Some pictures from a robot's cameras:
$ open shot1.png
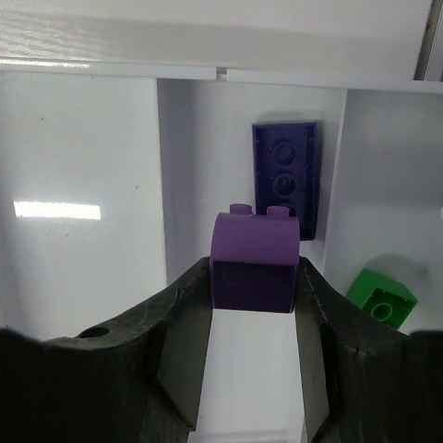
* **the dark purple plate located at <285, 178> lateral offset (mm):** 15 right
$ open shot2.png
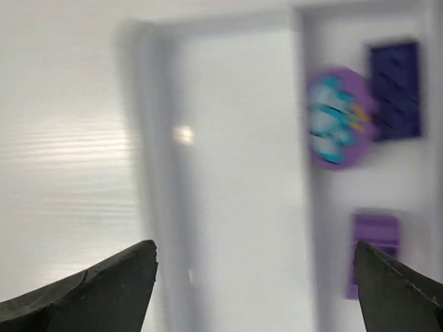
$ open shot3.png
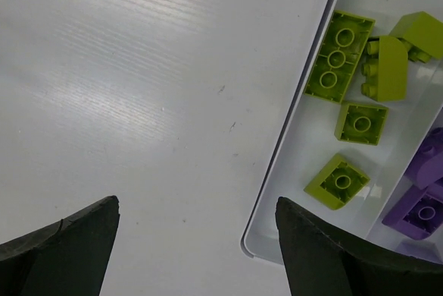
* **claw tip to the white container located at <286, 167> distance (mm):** 165
